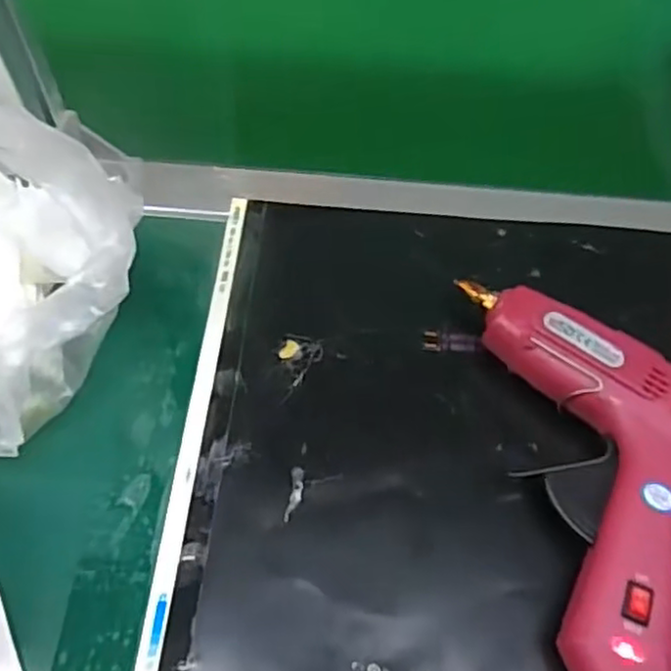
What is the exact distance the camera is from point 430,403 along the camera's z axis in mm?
343

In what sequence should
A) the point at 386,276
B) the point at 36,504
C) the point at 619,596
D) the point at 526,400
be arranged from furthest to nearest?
the point at 386,276 → the point at 526,400 → the point at 36,504 → the point at 619,596

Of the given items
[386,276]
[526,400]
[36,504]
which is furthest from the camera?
[386,276]

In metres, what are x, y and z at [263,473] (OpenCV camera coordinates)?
(-0.034, 0.065, 0.320)

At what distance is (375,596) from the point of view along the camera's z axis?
11.66 inches

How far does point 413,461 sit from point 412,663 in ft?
0.29

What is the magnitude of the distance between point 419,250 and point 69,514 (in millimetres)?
228

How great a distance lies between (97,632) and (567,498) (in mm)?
210

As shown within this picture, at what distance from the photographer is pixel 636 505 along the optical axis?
0.29 metres

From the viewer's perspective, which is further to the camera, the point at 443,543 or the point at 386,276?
the point at 386,276

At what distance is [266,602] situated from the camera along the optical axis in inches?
11.52

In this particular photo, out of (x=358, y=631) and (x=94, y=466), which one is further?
(x=94, y=466)

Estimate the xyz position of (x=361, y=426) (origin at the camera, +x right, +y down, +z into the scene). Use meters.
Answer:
(0.013, 0.045, 0.335)

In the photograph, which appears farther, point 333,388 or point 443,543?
point 333,388

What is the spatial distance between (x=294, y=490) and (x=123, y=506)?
7.8 centimetres

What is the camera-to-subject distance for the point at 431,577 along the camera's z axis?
0.30 metres

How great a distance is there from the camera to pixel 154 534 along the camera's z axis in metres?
0.31

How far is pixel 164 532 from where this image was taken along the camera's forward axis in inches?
12.06

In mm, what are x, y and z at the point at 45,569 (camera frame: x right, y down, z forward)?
(-125, 101, 295)

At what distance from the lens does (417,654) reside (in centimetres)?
28.5

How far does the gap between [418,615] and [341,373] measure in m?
0.12

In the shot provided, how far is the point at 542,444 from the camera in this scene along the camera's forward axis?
33.3 centimetres

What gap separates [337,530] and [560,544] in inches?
4.00
